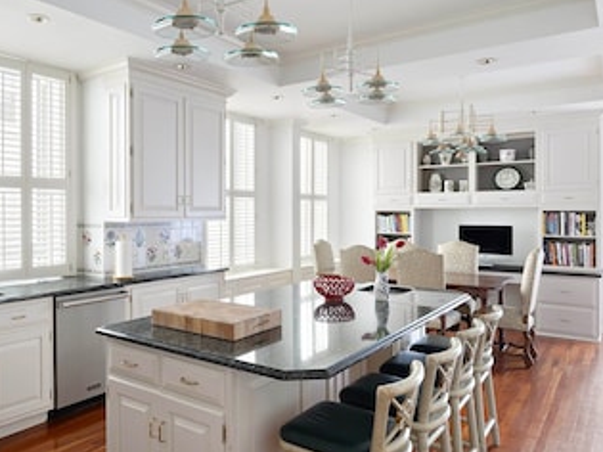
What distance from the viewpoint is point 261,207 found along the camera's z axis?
6.74m

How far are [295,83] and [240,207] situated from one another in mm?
1901

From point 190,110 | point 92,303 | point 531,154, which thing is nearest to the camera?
point 92,303

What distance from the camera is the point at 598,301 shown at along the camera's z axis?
6601 mm

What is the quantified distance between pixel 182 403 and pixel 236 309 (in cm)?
54

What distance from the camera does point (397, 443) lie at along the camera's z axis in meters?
2.04

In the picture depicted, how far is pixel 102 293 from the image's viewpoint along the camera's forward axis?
381 centimetres

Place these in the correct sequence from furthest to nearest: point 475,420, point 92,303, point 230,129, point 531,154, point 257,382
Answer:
1. point 531,154
2. point 230,129
3. point 92,303
4. point 475,420
5. point 257,382

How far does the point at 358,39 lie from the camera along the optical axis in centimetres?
461

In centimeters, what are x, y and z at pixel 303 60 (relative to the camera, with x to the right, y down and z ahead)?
(-2, -149, 494)

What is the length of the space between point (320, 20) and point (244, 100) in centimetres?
158

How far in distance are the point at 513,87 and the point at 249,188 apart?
3.14 meters

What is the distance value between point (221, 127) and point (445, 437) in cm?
338

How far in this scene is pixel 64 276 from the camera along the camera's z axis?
4.22 meters

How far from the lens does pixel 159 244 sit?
16.0 ft

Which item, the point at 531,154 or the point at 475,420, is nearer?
the point at 475,420

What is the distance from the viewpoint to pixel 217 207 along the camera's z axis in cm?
501

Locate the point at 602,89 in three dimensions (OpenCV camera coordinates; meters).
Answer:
(3.02, -1.41, 6.10)

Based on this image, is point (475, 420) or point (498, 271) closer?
point (475, 420)

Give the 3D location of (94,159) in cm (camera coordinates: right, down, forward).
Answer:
(-173, -55, 429)

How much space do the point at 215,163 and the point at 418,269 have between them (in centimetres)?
213

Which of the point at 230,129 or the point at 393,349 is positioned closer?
the point at 393,349

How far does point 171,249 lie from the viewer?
5020 mm
